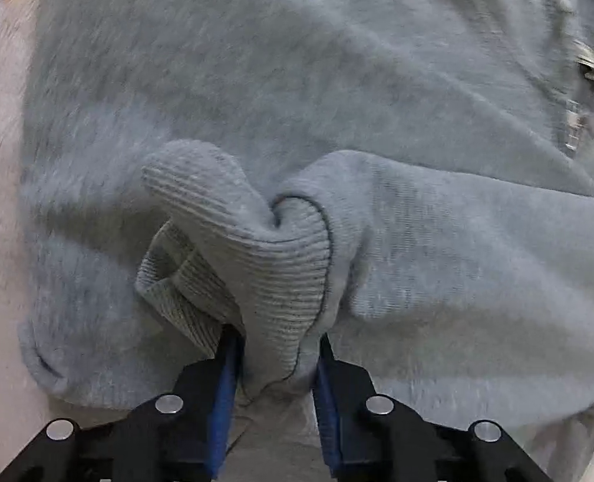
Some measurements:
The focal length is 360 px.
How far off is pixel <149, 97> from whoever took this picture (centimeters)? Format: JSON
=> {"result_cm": 10.1}
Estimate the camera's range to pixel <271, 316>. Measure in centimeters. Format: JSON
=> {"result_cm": 8.9}
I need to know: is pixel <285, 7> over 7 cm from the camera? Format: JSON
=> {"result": true}
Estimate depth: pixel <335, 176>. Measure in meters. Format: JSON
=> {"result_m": 0.099}
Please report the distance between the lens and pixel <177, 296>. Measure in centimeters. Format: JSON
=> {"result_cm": 10.1}
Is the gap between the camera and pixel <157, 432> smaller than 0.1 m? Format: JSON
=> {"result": true}
